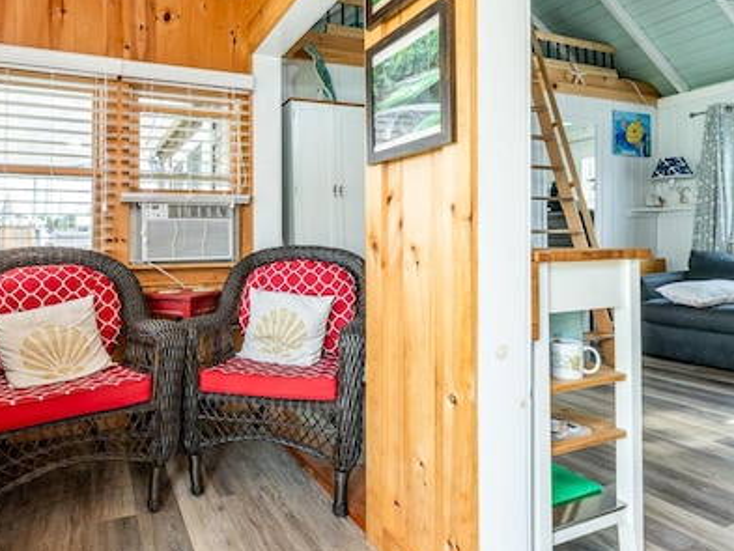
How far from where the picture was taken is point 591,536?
6.17ft

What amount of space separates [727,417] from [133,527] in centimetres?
315

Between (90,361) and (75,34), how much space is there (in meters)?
1.81

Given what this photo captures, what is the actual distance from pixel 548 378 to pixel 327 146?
2.17 metres

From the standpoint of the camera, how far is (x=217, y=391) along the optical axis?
1.94 metres

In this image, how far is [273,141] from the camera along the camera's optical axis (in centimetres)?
301

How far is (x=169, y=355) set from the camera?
1878mm

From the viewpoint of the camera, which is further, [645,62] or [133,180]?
[645,62]

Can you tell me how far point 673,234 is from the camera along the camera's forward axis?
19.5 ft

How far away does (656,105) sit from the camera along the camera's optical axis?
20.1ft

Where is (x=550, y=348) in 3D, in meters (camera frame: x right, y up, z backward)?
(0.49, -0.20, -1.53)

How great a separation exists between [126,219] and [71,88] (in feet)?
2.41

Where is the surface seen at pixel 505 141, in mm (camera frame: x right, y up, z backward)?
(327, 333, -1338)

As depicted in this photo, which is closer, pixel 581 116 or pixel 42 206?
pixel 42 206

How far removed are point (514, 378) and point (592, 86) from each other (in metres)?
5.23

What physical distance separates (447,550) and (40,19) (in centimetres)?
299

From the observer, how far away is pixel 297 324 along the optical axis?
2243mm

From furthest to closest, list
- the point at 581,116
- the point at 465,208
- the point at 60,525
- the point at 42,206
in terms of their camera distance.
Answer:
the point at 581,116
the point at 42,206
the point at 60,525
the point at 465,208

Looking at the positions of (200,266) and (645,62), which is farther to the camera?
(645,62)

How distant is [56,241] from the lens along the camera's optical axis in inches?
97.8

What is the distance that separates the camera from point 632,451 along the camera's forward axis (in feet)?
5.38

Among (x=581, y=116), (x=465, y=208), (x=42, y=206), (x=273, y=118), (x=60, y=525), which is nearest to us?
(x=465, y=208)

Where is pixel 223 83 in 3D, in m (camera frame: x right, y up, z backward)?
(-0.84, 1.11, -2.84)
